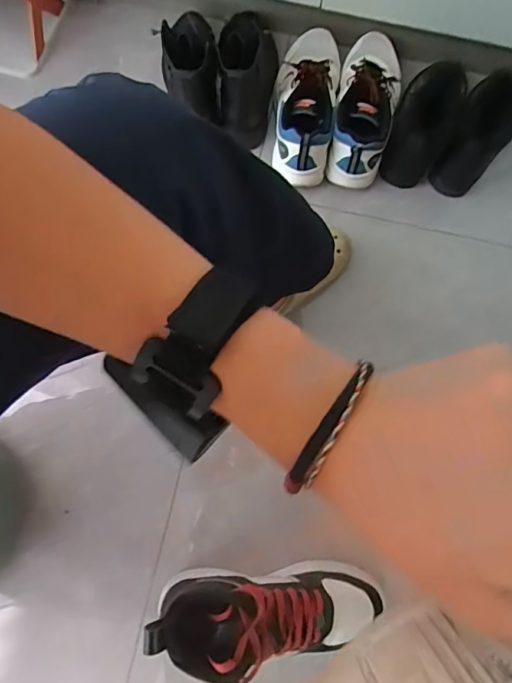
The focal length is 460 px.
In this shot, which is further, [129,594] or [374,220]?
[374,220]

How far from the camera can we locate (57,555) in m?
0.676

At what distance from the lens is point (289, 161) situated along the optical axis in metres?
0.749

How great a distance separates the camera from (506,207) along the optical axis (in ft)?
2.634

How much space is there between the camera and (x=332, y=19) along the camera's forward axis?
80.6cm

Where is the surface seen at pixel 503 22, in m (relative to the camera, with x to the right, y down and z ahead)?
(0.695, -0.896, 1.290)

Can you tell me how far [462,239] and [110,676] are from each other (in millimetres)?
870

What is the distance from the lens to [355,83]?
2.407 feet

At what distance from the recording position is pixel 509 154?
0.850m

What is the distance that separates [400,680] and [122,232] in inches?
8.40

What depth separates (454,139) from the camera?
0.752 m

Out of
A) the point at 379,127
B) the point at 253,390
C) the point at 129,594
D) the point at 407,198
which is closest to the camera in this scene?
the point at 253,390

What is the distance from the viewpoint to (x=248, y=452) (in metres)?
0.697

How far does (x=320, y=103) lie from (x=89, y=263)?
65.6cm

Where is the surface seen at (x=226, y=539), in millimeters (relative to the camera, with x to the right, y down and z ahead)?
(-43, 290, 673)

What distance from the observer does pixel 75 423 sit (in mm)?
706

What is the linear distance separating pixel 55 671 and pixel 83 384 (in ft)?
1.338

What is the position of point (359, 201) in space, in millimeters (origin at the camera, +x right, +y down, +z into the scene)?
(185, -250, 820)

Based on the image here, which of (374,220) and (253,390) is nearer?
(253,390)

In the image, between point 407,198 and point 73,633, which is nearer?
point 73,633

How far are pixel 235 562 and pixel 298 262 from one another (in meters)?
0.448

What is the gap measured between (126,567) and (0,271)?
0.579m

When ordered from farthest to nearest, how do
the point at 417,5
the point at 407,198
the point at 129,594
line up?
the point at 417,5 → the point at 407,198 → the point at 129,594
